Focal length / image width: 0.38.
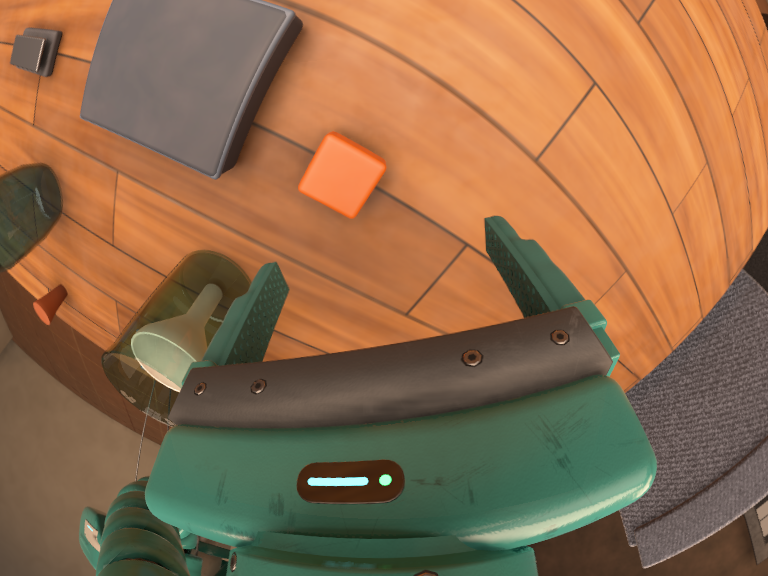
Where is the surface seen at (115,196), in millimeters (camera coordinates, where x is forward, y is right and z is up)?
(190, -260, 89)

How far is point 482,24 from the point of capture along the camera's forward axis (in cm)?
13.3

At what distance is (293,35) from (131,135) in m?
0.13

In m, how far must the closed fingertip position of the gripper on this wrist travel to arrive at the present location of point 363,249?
0.09

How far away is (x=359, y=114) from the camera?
17.5 cm

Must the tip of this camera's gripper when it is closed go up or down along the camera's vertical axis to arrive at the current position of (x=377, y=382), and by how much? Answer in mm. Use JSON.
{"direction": "down", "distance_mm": 37}

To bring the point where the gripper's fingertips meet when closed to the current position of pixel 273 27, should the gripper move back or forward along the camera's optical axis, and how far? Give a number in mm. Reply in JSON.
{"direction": "back", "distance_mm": 42}

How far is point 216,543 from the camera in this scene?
18.03 inches

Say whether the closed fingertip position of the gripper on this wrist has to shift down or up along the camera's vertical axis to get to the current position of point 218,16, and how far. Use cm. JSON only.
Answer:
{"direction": "up", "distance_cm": 14.2}

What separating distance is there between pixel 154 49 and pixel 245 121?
0.09 metres

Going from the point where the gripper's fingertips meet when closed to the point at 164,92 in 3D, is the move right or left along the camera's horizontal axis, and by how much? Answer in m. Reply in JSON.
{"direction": "left", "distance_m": 0.140}

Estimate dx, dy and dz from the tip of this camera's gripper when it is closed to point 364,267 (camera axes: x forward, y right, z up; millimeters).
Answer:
(96, -14, 0)

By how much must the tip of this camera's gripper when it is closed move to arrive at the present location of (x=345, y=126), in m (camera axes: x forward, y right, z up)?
(0.028, -0.024, 0.093)

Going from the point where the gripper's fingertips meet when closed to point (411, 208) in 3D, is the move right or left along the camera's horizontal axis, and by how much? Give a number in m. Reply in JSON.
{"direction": "right", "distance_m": 0.023}

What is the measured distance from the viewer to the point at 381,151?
0.19 m

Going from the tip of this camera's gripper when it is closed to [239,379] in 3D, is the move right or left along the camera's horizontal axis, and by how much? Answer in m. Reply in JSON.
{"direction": "left", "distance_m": 0.036}

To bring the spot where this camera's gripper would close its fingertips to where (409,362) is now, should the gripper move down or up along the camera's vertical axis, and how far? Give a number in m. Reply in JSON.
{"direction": "down", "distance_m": 0.033}

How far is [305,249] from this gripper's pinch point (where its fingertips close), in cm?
10.6

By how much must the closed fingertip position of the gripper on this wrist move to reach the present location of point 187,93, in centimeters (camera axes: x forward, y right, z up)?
(-2.6, -12.1, 10.4)

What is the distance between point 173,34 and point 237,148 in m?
0.10
